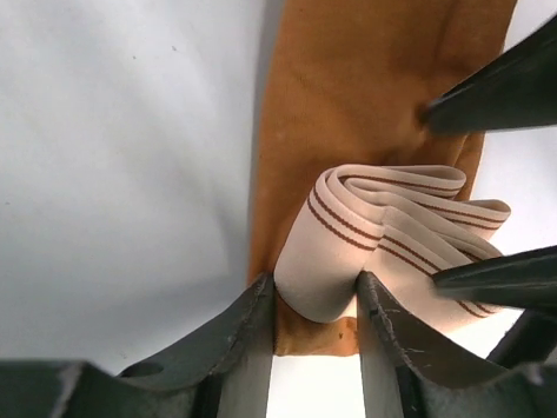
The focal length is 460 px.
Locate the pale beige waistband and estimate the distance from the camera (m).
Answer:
[392, 207], 0.138 m

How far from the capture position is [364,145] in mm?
150

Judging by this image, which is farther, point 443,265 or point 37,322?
point 443,265

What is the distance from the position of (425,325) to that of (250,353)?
38 mm

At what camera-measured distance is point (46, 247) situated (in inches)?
4.76

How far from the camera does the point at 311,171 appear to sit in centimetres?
14.6

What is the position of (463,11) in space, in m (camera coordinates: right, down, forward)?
(0.063, -0.067, 0.153)

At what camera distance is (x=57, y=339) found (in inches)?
4.90

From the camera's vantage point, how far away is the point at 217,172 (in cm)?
14.2

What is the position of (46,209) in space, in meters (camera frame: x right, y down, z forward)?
(-0.058, 0.000, 0.120)

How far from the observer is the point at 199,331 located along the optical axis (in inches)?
3.83

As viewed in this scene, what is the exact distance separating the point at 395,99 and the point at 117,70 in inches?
3.37

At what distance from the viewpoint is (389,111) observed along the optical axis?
0.499 feet

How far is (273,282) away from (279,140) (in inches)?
1.72

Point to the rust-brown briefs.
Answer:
[375,50]

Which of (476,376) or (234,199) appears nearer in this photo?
(476,376)

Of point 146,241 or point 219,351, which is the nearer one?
point 219,351

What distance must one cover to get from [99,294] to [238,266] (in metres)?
0.042

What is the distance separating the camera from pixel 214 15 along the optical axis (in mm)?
136
